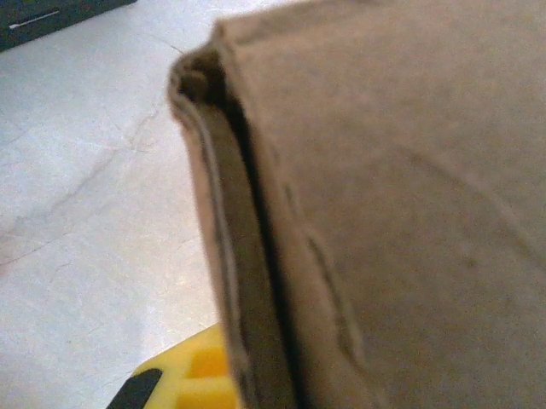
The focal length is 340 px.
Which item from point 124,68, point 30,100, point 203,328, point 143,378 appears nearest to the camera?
point 143,378

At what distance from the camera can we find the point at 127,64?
19.6cm

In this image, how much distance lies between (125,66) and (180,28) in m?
0.04

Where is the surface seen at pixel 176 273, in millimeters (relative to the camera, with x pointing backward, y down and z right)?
(-214, 43, -59)

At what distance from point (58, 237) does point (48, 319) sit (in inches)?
1.80

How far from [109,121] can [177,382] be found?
173mm

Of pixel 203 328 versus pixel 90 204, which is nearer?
pixel 90 204

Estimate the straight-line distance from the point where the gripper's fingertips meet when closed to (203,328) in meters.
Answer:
0.15

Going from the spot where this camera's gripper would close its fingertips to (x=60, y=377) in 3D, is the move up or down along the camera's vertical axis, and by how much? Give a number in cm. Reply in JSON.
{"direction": "down", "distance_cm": 6.1}

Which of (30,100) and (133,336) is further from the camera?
(133,336)

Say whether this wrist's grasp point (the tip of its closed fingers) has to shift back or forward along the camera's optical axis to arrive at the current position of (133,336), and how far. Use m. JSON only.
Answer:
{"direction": "forward", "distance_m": 0.110}

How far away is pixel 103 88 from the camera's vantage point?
0.19 metres

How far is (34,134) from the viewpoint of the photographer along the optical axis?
0.578 ft

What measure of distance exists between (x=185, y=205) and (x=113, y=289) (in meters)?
0.07

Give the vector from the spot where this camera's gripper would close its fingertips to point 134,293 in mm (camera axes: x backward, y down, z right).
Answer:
(-110, 18, -82)

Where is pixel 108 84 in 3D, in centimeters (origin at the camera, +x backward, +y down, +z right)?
(-19.2, -7.0, -9.2)

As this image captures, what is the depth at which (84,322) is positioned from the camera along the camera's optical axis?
0.19 metres

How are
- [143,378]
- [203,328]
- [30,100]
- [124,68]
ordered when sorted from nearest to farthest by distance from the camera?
[143,378] → [30,100] → [124,68] → [203,328]

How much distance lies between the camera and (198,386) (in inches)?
2.37

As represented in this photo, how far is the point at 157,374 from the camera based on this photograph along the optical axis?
0.06 meters

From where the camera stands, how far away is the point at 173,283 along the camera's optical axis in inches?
8.39

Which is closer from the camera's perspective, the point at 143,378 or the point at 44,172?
the point at 143,378

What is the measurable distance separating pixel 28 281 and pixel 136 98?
0.12 metres

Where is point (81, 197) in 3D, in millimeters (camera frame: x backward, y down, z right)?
(-188, -5, -105)

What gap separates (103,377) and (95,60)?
0.18 meters

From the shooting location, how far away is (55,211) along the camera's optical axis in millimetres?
182

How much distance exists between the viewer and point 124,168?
0.20m
